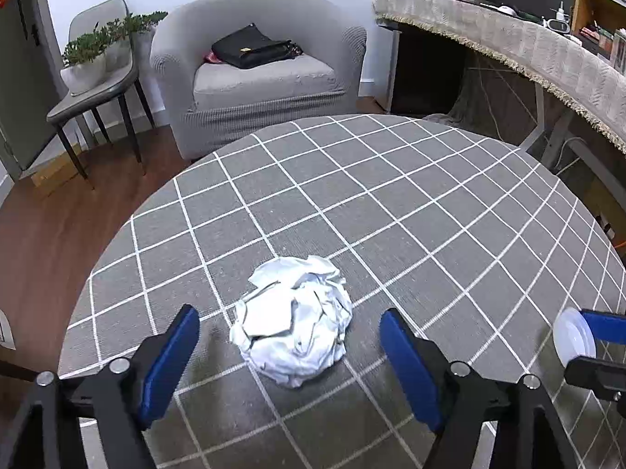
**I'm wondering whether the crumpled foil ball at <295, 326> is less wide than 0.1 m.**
Yes.

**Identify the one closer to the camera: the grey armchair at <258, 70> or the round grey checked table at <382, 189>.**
The round grey checked table.

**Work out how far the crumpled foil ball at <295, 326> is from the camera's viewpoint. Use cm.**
10.0 cm.

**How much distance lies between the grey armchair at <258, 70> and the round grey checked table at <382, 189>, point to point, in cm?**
87.3 cm.

